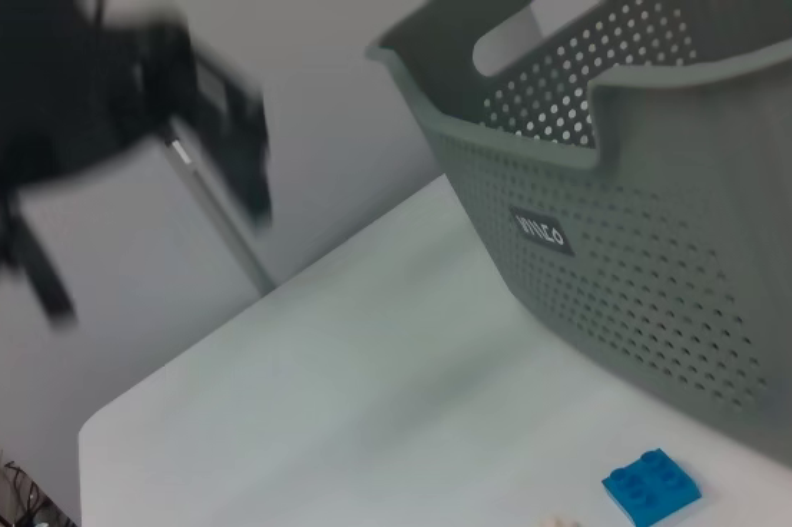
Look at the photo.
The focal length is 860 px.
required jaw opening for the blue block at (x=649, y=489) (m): 0.03
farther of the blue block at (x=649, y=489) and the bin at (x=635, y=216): blue block
